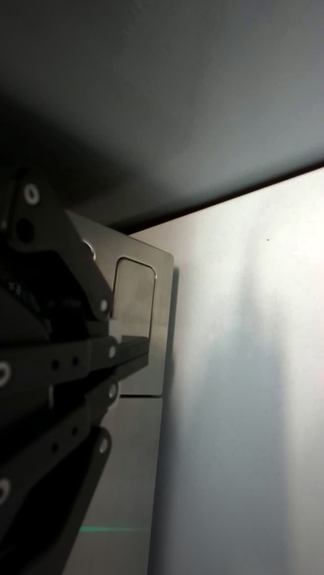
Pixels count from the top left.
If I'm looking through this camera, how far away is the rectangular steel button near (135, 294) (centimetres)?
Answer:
Around 20.5 cm.
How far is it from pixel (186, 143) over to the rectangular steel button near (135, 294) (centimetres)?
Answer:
Around 9.7 cm.
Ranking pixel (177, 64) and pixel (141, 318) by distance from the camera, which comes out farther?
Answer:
Pixel (141, 318).
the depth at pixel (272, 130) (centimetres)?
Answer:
Around 18.3 cm.
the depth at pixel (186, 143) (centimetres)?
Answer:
Around 20.2 cm.
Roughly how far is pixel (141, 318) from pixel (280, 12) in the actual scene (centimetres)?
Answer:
Around 15.8 cm.
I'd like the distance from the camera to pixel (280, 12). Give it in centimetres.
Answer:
Around 12.3 cm.
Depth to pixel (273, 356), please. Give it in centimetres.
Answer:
Around 18.7 cm.
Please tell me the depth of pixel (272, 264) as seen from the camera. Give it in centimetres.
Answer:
Around 20.0 cm.
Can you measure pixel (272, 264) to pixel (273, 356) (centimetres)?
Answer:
Around 5.5 cm.
